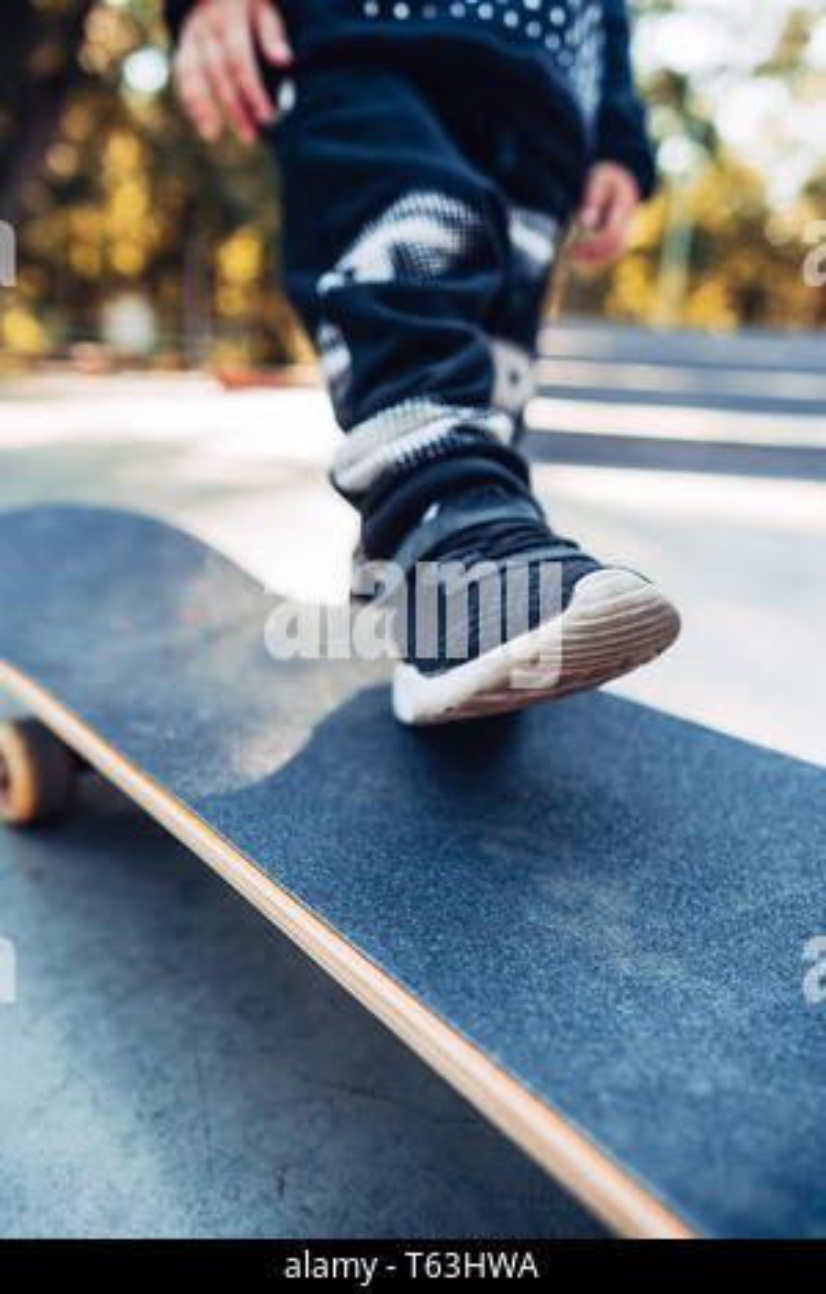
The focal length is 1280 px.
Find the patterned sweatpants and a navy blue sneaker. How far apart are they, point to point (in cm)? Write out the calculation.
Patterned sweatpants: pixel (417, 276), depth ≈ 58.5 cm
Navy blue sneaker: pixel (510, 612), depth ≈ 48.8 cm
Difference in the image plane ≈ 16.0 cm
Depth difference = 58.5 - 48.8 = 9.7 cm
Straight-line distance = √(difference in the image plane² + depth difference²) = √(16.0² + 9.7²) = 18.7 cm
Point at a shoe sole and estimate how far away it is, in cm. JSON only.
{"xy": [549, 656], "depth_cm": 46.4}
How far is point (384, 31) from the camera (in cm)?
61.2
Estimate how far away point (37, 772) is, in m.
0.692
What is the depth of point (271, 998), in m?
0.569
